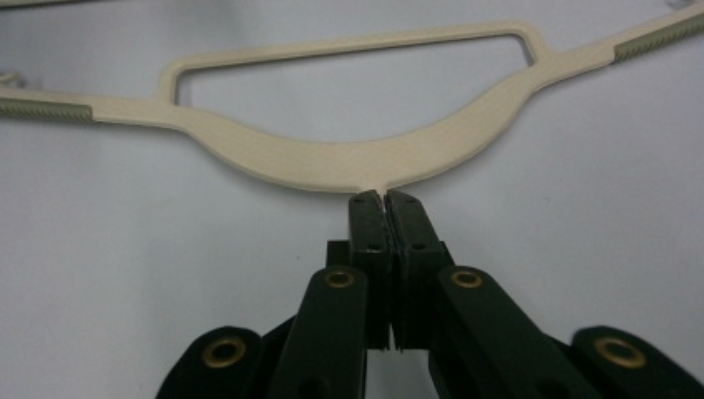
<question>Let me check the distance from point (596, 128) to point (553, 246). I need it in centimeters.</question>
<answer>4.9 cm</answer>
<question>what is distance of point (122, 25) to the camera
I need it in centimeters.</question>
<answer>16.3 cm</answer>
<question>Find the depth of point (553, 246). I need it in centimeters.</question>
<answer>11.4 cm</answer>
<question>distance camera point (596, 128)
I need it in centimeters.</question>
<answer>12.9 cm</answer>
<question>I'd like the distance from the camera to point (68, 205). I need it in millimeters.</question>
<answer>129 mm</answer>
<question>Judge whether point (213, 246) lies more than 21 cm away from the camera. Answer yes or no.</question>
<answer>no</answer>
